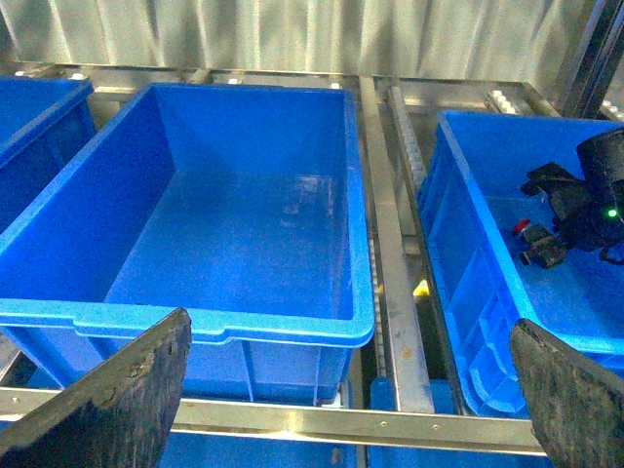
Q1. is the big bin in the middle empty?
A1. yes, it looks empty.

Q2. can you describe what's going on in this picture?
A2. blue open-topped bins sit on a metal frame, with a pale curtain hanging behind them. the bin in the middle looks empty, while a dark gripper-like device with a bit of red near it reaches into the one on the right. two more dark, ridged fingers stick in from the lower corners.

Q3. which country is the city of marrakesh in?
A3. marrakesh is in morocco.

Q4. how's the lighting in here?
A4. bright and fairly even

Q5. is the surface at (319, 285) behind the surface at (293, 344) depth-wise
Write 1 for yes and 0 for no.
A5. 1

